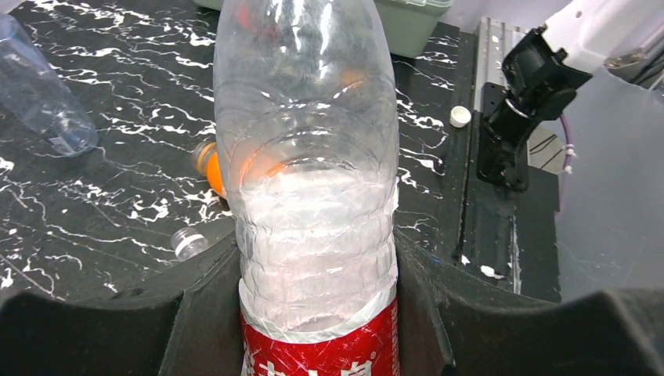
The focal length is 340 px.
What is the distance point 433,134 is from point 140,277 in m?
0.41

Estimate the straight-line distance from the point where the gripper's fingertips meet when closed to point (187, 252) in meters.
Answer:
0.22

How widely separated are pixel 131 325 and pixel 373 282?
2.41 inches

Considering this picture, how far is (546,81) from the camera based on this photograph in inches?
15.26

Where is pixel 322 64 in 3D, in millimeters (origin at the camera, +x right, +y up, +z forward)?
(-1, 33, 89)

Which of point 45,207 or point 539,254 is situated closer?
point 45,207

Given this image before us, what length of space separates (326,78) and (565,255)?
0.46 meters

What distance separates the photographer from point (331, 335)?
92 millimetres

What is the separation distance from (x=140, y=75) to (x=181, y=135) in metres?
0.13

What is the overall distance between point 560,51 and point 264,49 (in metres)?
0.41

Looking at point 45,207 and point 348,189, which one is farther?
point 45,207

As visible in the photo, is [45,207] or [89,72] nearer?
[45,207]

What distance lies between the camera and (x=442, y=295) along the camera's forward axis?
0.254 ft

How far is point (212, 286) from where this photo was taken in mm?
92

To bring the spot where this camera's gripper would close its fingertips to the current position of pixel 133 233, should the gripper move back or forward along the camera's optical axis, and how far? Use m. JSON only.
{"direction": "forward", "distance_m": 0.216}

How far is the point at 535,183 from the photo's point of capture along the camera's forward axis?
0.47 meters

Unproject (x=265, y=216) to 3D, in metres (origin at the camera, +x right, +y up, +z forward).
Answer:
(-0.016, -0.007, 0.092)

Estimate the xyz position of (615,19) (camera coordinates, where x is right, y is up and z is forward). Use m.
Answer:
(0.287, 0.171, 0.332)

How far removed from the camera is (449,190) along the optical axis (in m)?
0.45

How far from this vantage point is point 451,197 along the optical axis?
0.44 m

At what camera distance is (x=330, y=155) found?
91mm

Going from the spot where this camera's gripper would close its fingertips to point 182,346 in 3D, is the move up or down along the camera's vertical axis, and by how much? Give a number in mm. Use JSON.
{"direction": "down", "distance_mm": 17}

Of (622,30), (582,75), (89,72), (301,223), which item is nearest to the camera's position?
(301,223)

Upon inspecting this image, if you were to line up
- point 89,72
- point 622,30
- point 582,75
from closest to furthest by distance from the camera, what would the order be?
1. point 622,30
2. point 582,75
3. point 89,72

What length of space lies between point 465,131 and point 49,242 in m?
0.55

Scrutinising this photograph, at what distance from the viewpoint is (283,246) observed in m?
0.09

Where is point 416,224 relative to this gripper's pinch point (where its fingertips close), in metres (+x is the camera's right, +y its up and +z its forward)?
(0.114, -0.023, 0.265)
